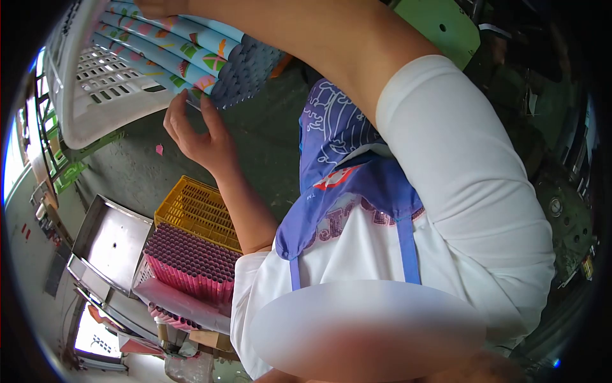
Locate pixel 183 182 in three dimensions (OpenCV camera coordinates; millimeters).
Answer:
(-868, -80, 1189)

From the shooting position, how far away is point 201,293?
39.69 inches

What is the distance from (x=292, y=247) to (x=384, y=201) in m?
0.12

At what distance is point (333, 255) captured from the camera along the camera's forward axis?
0.615 ft

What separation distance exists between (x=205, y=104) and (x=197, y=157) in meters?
0.07

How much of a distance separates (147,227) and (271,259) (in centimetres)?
232.7

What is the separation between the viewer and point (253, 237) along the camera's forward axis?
364 mm

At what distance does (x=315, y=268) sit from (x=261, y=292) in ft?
0.27

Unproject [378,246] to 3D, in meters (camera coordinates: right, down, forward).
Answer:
(0.065, 0.047, 0.163)

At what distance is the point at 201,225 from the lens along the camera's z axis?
1.04 metres

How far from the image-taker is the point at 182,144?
8.69 inches

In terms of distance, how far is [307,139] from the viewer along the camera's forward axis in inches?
16.57

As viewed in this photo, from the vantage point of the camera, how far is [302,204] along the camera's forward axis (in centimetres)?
25.9

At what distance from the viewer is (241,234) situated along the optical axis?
14.51 inches

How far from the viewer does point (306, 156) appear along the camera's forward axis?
0.44 meters

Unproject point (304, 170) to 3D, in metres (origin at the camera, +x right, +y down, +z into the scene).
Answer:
(-0.004, -0.054, 0.450)
